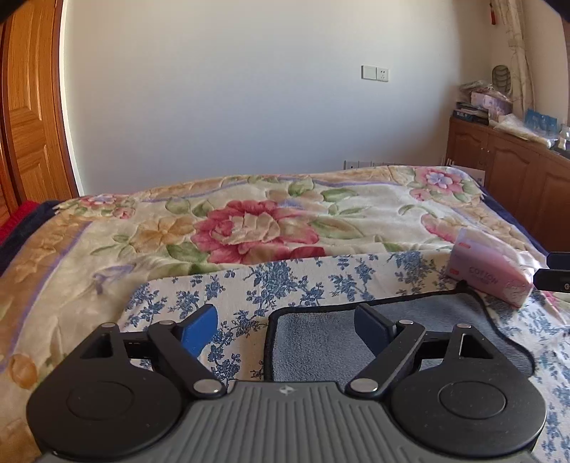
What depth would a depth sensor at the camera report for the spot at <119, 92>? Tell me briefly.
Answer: Depth: 1.098 m.
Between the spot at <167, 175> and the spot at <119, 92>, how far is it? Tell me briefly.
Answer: 0.612 m
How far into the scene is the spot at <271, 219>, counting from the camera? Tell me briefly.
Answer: That's 0.578 m.
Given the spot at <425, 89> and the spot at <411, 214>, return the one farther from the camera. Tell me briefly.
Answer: The spot at <425, 89>.
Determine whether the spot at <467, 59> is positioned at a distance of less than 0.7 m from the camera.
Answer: No.
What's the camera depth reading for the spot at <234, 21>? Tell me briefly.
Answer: Around 1.001 m.
